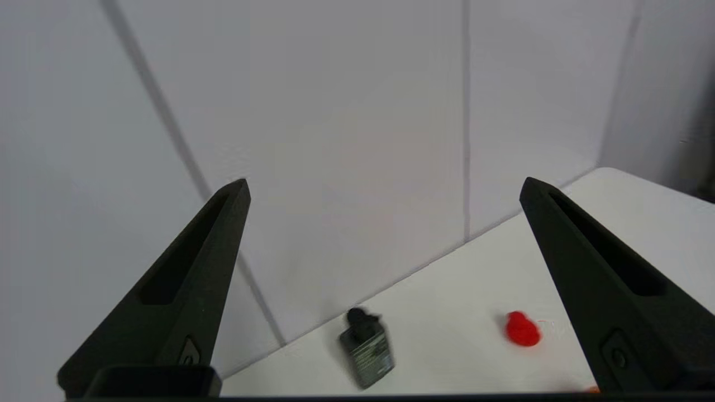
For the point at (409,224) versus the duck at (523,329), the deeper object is the point at (409,224).
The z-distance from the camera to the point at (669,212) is 27.6 inches.
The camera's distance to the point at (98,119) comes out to 13.7 inches.
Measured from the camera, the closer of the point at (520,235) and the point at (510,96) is the point at (510,96).
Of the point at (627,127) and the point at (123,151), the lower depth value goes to the point at (123,151).
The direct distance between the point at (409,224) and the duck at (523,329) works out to 9.4 inches.
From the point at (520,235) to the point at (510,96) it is 11.0 inches.
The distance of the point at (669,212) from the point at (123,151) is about 36.0 inches.
